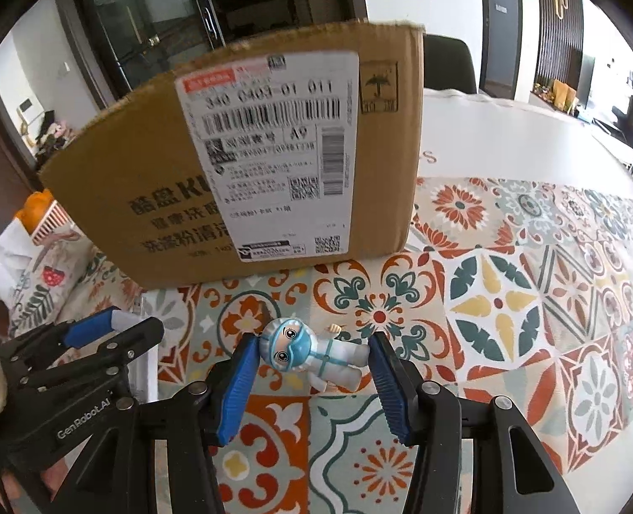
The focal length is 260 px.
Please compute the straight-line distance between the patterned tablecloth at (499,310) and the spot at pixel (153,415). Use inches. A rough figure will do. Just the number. 8
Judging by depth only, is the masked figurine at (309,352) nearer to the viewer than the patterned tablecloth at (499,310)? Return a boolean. True
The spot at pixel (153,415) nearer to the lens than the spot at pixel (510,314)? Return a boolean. True
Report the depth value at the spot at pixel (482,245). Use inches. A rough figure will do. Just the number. 7
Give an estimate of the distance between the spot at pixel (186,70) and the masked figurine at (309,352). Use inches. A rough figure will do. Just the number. 5
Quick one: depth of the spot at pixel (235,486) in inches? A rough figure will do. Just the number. 4
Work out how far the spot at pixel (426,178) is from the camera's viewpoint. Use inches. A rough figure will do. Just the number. 9
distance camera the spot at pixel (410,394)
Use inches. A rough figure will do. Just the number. 3
